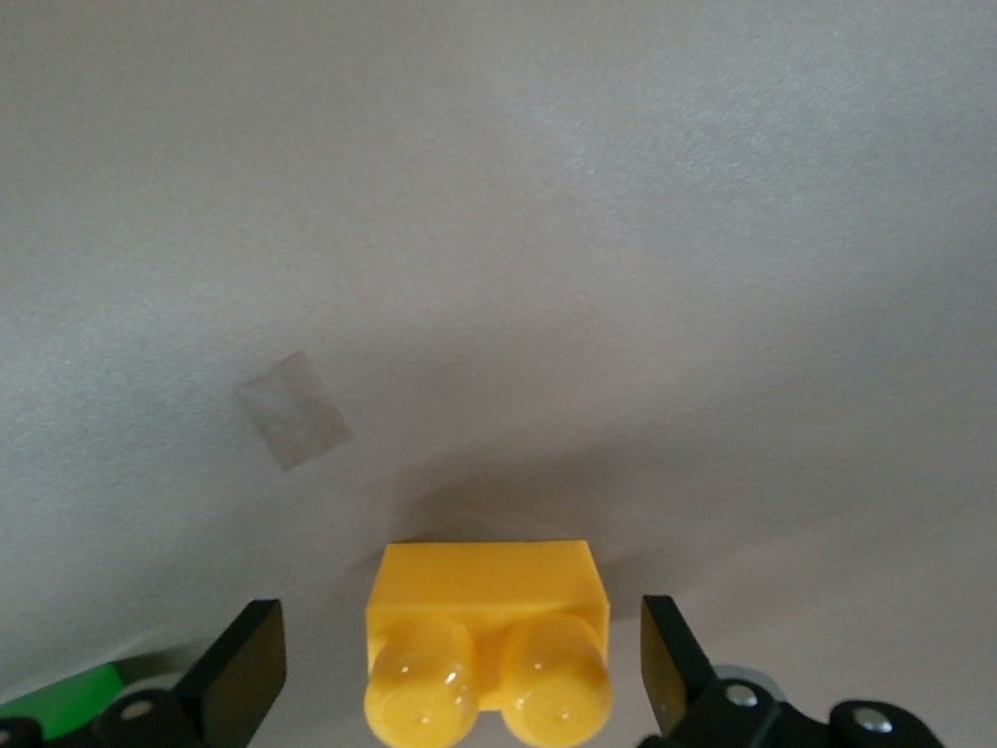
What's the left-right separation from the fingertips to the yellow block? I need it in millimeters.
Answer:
3 mm to the right.
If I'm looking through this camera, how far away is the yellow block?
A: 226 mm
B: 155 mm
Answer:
B: 155 mm
